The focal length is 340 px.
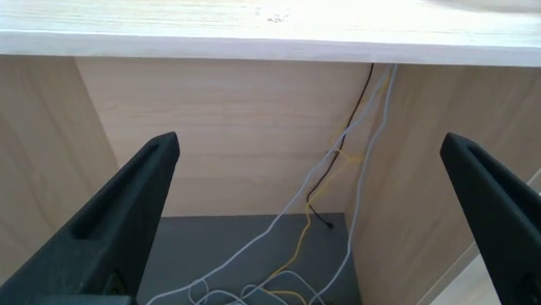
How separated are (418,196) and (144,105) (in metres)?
0.68

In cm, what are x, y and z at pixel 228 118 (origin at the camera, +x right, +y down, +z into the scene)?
(-11.0, -8.8, 91.4)

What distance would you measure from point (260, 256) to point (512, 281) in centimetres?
110.3

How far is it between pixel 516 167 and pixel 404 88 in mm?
348

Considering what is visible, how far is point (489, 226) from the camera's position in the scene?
99 millimetres

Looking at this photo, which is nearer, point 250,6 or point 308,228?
point 250,6

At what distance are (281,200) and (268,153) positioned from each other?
0.24 m

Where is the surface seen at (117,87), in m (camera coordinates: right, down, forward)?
(-0.362, -0.154, 0.834)

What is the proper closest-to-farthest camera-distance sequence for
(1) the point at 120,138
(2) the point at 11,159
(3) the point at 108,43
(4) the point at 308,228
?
(3) the point at 108,43 < (2) the point at 11,159 < (1) the point at 120,138 < (4) the point at 308,228

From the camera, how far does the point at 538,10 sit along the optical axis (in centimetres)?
26.6

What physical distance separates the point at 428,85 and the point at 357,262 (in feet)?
2.22

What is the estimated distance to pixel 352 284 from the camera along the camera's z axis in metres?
1.10

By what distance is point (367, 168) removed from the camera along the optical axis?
1.00 m

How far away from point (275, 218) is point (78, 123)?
69.1cm

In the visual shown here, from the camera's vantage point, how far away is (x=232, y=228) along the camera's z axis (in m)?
1.19

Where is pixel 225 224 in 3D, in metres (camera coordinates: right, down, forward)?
(-0.156, 0.252, 1.205)

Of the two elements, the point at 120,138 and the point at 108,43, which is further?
the point at 120,138

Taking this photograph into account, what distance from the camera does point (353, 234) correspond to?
115.1 centimetres

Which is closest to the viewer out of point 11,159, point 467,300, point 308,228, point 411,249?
point 11,159

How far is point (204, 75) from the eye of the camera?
81.6cm

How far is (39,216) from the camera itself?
26.12 inches

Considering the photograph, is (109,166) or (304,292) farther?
(304,292)

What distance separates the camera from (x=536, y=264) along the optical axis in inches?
3.14
